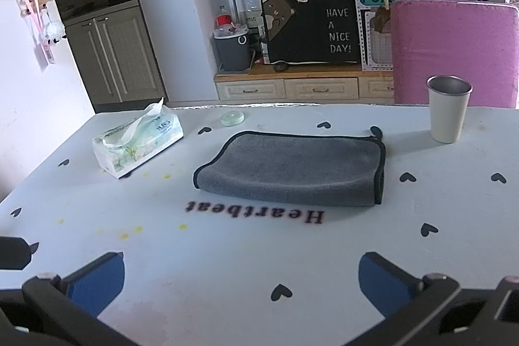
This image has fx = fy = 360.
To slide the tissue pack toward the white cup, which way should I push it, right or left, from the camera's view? right
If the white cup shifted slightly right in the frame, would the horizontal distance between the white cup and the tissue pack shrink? no
